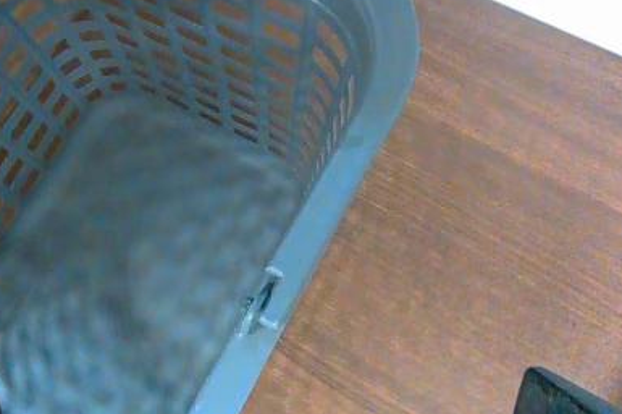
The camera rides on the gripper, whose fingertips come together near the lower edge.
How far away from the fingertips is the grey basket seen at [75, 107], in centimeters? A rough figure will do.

44cm

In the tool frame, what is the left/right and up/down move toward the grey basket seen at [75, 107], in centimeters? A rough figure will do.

left: 17cm, down: 5cm

